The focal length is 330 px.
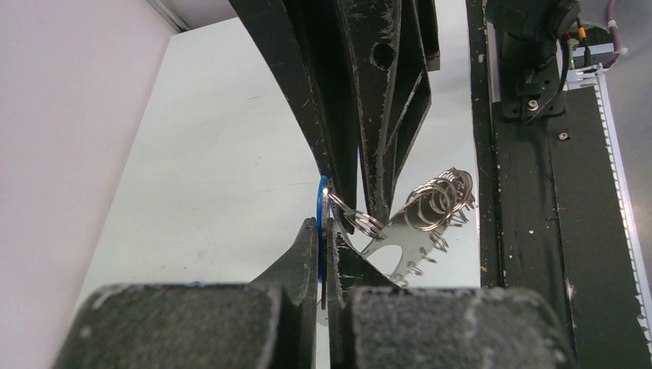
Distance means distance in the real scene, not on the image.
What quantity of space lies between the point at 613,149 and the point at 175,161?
0.702m

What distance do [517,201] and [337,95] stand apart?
0.347 metres

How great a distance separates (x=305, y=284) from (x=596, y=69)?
1.715ft

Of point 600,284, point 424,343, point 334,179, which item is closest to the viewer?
point 424,343

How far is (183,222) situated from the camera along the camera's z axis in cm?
59.6

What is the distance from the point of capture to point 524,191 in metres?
0.404

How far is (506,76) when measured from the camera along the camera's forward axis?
17.93 inches

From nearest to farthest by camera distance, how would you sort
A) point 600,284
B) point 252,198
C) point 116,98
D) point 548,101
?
point 600,284, point 548,101, point 252,198, point 116,98

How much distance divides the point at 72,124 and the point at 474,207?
0.730m

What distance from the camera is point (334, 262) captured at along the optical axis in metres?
0.094

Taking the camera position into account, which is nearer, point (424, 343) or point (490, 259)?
point (424, 343)

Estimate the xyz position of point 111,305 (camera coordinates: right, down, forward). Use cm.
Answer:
(-2.2, 1.2, 3.3)

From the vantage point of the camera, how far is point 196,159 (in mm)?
645

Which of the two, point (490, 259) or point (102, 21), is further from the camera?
point (102, 21)

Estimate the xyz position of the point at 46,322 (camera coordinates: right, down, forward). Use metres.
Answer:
(-0.503, 0.246, 0.585)

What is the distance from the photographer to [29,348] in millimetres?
562

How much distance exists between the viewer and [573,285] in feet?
1.146

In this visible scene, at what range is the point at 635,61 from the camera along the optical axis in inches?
16.16

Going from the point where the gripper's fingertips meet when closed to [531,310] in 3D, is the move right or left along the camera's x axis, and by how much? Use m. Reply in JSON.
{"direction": "right", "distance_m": 0.022}

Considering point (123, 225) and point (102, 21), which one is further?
point (102, 21)

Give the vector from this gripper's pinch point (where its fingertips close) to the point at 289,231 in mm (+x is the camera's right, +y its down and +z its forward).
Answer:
(-58, 52, 360)

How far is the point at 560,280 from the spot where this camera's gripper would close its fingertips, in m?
0.339

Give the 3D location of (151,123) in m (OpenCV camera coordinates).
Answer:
(-0.400, -0.139, 0.742)

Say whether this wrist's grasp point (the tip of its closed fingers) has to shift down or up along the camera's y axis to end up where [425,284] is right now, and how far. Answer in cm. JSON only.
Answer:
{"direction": "down", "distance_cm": 10.4}

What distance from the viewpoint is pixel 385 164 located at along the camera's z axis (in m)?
0.144

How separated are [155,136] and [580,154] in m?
0.757

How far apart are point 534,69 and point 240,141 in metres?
0.481
